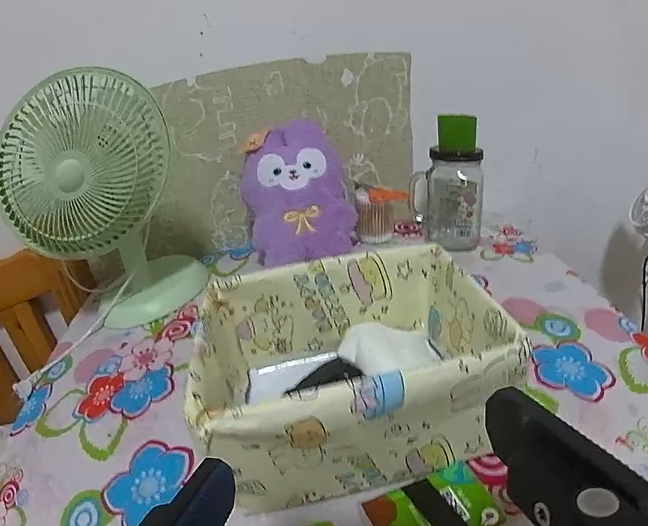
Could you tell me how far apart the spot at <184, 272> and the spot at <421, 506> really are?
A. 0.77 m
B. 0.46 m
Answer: B
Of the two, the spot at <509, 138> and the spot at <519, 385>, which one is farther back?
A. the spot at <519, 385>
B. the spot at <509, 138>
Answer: B
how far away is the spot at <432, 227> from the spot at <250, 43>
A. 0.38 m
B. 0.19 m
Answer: A
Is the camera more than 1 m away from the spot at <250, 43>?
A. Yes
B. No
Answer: B
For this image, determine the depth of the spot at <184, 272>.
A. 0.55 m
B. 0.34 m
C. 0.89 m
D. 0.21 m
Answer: A
